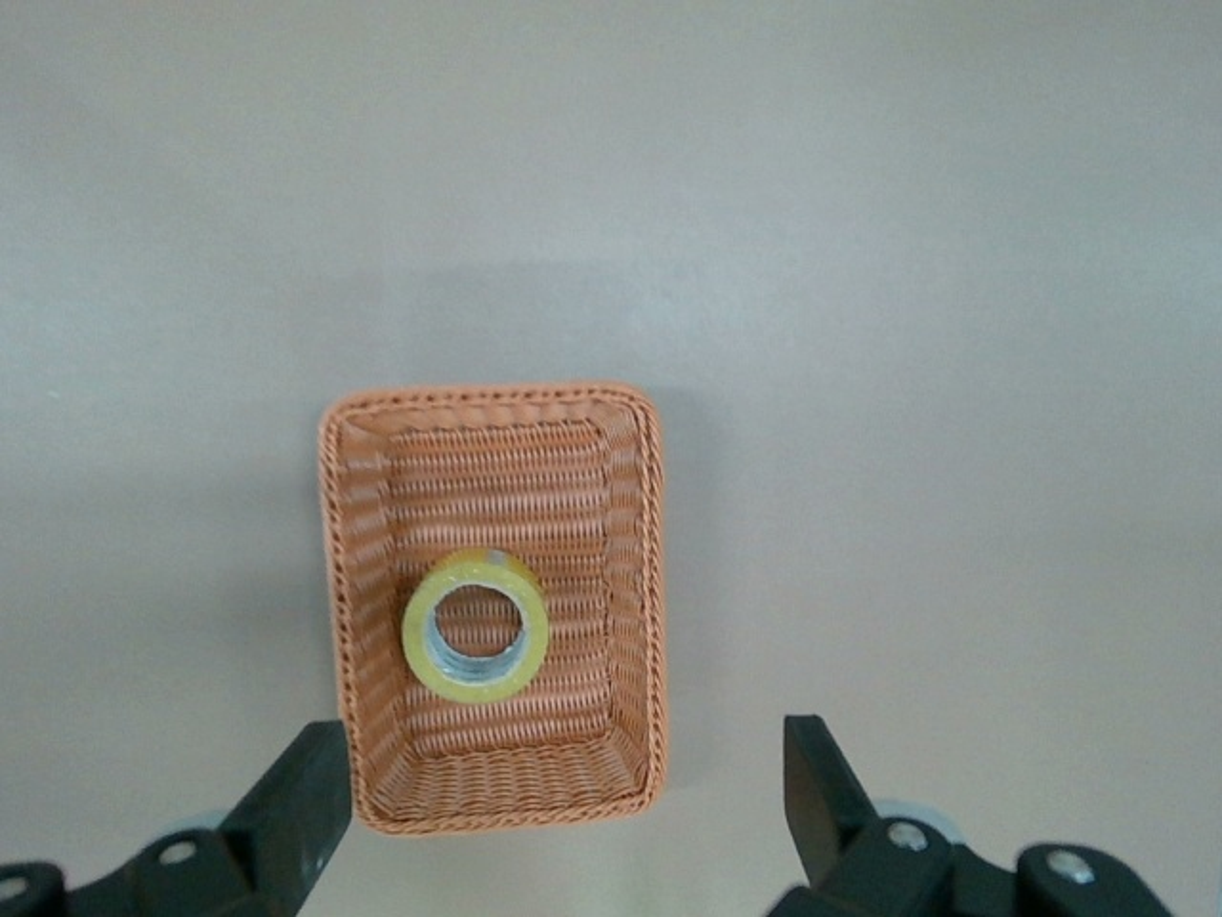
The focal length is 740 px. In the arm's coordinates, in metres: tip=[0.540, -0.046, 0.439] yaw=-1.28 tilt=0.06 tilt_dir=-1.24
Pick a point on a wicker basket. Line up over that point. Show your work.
Wicker basket: at (545, 472)
Where the gripper would land: (565, 475)
Offset right in the picture ≈ -0.016 m
Offset up in the picture ≈ 0.003 m
Picture right, in the arm's axes = (cos(yaw), sin(yaw)) = (cos(-1.28), sin(-1.28)) = (0.287, -0.958)
Picture up, in the arm's axes = (-sin(yaw), cos(yaw)) = (0.958, 0.287)
Move = offset right × picture right + offset up × picture up = -0.016 × (0.287, -0.958) + 0.003 × (0.958, 0.287) = (-0.002, 0.016) m
New position = tip + move = (0.540, -0.046) + (-0.002, 0.016) = (0.538, -0.030) m
Length of the move = √((-0.002)² + 0.016²) = 0.016 m
Lined up already (within 0.02 m)? 0.016 < 0.02, so yes
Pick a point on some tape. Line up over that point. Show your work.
Tape: at (468, 679)
Where the gripper would land: (565, 475)
Offset right in the picture ≈ -0.078 m
Offset up in the picture ≈ -0.154 m
Picture right, in the arm's axes = (cos(yaw), sin(yaw)) = (cos(-1.28), sin(-1.28)) = (0.287, -0.958)
Picture up, in the arm's axes = (-sin(yaw), cos(yaw)) = (0.958, 0.287)
Move = offset right × picture right + offset up × picture up = -0.078 × (0.287, -0.958) + (-0.154) × (0.958, 0.287) = (-0.170, 0.031) m
New position = tip + move = (0.540, -0.046) + (-0.170, 0.031) = (0.370, -0.015) m
Length of the move = √((-0.170)² + 0.031²) = 0.173 m
Lined up already (within 0.02 m)? 0.173 ≥ 0.02, so no
